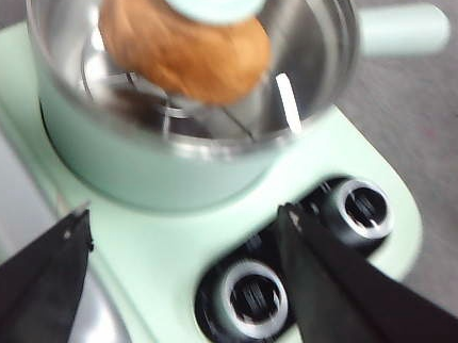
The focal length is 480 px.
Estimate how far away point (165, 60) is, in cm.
22.9
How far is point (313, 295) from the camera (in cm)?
9.5
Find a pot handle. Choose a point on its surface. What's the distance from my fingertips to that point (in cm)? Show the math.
Where the fingertips would meet: at (188, 220), depth: about 12.3 cm
Pot handle: at (401, 30), depth: about 28.7 cm
Forward = object depth - fingertip depth = 28.7 - 12.3 = 16.4 cm
Right of the fingertips: about 12.7 cm
Down from the fingertips: about -7.4 cm
Distance = sqrt(forward^2 + right^2 + down^2) = sqrt(16.4^2 + 12.7^2 + (-7.4)^2) = 22.0 cm
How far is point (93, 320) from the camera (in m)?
0.172
